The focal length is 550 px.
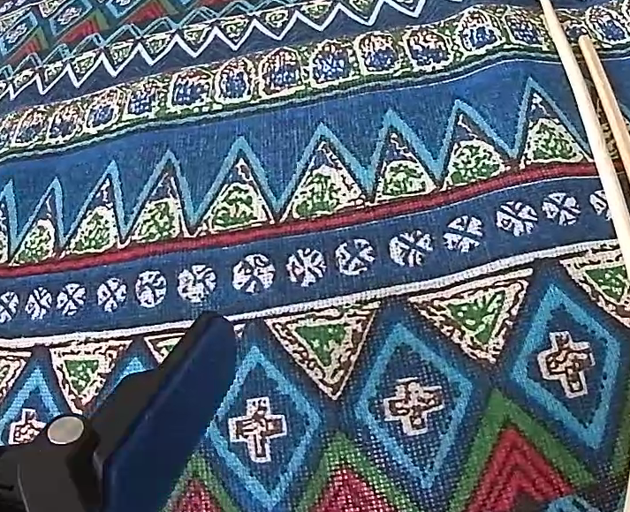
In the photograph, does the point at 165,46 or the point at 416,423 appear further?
the point at 165,46

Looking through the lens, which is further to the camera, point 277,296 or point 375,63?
point 375,63

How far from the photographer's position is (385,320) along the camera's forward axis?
0.14 m

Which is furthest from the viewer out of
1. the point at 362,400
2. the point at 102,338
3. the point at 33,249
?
the point at 33,249

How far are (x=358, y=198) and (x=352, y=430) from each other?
66 mm

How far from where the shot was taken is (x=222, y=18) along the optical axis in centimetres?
21.6

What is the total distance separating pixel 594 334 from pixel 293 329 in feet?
0.25

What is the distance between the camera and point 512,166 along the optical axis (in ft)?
0.49

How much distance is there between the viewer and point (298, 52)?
19.4 centimetres

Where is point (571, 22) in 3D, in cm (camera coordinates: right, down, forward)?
(9.7, -9.0, 18.0)

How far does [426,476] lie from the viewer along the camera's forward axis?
4.49 inches

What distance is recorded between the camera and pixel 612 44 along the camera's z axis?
170 millimetres

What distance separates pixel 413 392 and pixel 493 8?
0.476ft

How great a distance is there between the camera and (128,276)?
0.514 ft

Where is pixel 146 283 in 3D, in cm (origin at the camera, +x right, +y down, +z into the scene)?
(-4.9, 0.9, 15.4)

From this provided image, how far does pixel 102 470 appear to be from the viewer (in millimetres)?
73

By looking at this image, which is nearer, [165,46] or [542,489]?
[542,489]

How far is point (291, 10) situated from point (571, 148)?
12.9cm

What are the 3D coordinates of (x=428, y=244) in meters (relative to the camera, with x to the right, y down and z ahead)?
(0.031, -0.003, 0.144)

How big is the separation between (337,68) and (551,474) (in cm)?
14.8

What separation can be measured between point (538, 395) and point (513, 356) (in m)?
0.01

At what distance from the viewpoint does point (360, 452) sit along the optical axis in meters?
0.12

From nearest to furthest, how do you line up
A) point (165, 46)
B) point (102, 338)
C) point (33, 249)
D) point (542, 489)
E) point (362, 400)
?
1. point (542, 489)
2. point (362, 400)
3. point (102, 338)
4. point (33, 249)
5. point (165, 46)
